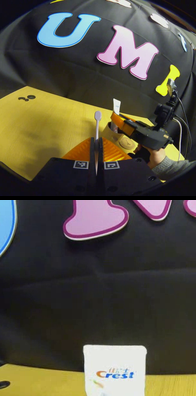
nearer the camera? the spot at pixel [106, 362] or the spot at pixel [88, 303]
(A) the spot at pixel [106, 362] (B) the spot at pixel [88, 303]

A

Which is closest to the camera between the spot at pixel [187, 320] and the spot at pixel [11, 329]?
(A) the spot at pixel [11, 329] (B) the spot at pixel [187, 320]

B

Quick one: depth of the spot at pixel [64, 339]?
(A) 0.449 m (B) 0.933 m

A

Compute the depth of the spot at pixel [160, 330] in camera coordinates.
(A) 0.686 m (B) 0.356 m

B

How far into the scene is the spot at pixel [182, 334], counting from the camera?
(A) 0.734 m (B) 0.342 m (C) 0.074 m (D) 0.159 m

B

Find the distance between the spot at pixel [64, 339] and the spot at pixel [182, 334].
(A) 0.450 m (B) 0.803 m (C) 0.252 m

C

